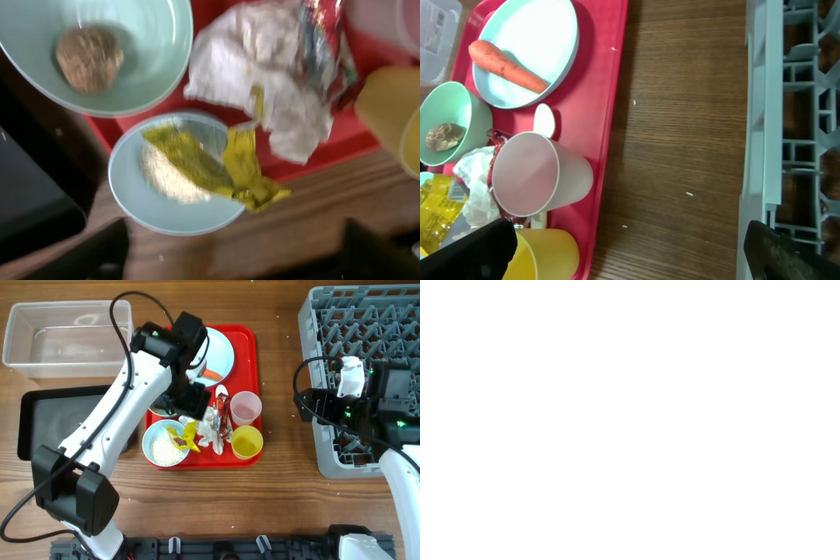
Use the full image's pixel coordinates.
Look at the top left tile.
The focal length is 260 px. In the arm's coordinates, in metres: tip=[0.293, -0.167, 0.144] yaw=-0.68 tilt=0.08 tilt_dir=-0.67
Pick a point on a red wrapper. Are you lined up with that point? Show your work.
Red wrapper: at (321, 34)
Where the gripper would land: (224, 101)
Error right in the image ≈ 0.059 m
Error up in the image ≈ 0.061 m
Image right, in the arm's axes = (cos(yaw), sin(yaw)) = (cos(-0.68), sin(-0.68)) = (0.778, -0.629)
Image up, in the arm's axes = (-sin(yaw), cos(yaw)) = (0.629, 0.778)
Move = error right × image right + error up × image up = 0.059 × (0.778, -0.629) + 0.061 × (0.629, 0.778) = (0.084, 0.010) m
New position = tip + move = (0.293, -0.167) + (0.084, 0.010) = (0.377, -0.157) m
Distance to move = √(0.084² + 0.010²) = 0.085 m
Lined up (within 0.02 m)? 0.085 ≥ 0.02, so no
